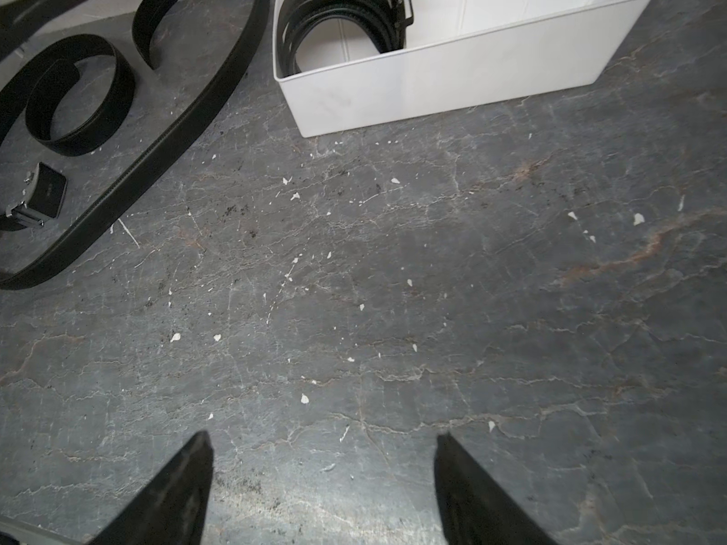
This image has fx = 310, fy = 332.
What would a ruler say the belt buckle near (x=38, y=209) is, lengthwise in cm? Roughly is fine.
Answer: About 8 cm.
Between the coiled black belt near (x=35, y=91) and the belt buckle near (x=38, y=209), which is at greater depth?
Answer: The coiled black belt.
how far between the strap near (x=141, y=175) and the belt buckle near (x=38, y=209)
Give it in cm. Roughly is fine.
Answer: About 16 cm.
